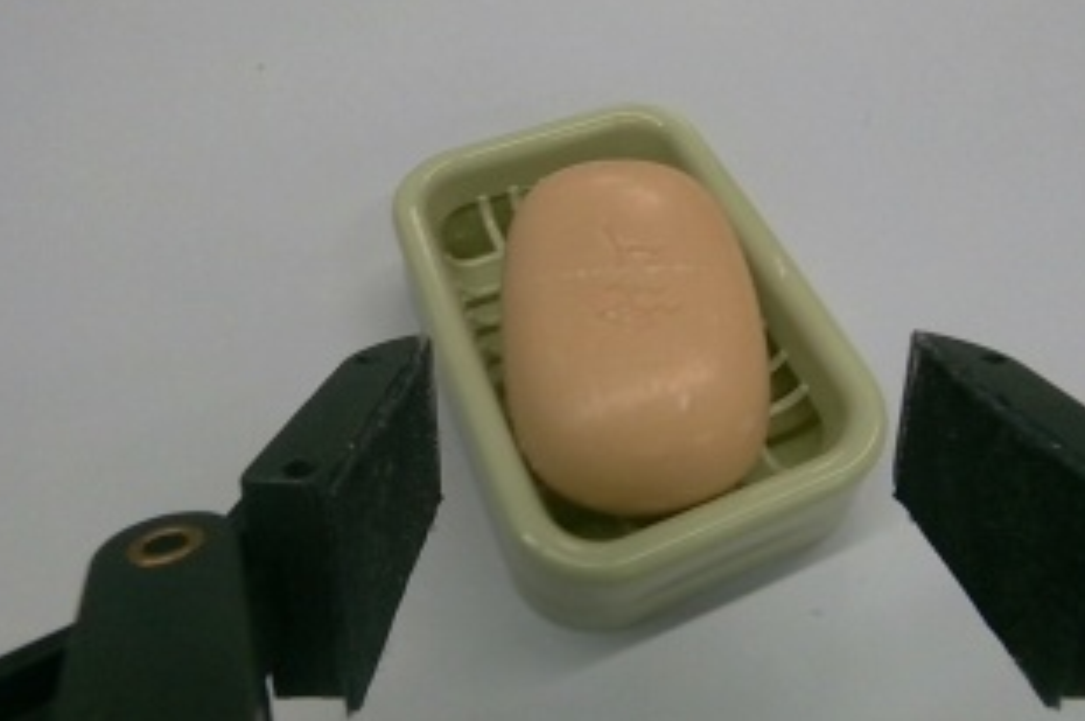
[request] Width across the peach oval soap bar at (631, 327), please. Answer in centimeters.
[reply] Best guess: 5.4 cm.
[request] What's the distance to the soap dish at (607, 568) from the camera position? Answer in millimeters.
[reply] 140 mm, roughly.
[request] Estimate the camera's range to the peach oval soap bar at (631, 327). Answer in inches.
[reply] About 6.1 in.
